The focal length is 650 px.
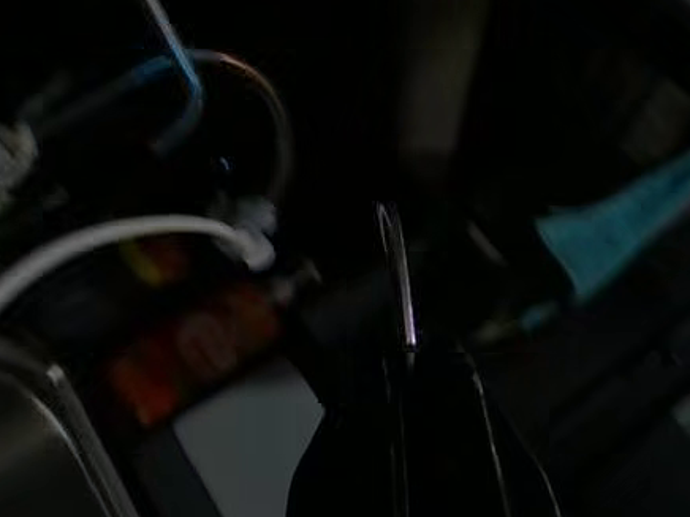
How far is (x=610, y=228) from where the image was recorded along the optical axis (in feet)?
1.267

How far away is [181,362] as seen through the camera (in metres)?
0.671

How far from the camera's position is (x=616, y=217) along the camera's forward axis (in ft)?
1.252

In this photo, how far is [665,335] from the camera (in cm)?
81.2

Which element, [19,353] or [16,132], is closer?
[16,132]

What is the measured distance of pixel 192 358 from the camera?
0.674 m

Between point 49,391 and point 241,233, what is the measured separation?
23.6 centimetres

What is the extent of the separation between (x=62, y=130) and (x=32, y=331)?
0.237 m

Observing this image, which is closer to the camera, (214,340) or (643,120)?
(643,120)

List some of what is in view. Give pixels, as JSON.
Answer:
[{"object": "thin handle", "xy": [398, 279]}]

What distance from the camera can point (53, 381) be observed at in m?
0.581

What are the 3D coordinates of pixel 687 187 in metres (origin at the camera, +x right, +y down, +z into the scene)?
(0.201, -0.042, 0.370)

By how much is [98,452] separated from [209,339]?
167 mm

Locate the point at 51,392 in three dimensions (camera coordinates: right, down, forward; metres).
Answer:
(-0.258, 0.118, 0.572)

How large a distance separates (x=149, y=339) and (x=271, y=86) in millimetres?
316

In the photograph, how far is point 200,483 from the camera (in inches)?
29.47

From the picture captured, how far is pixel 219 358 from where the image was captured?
68.7cm
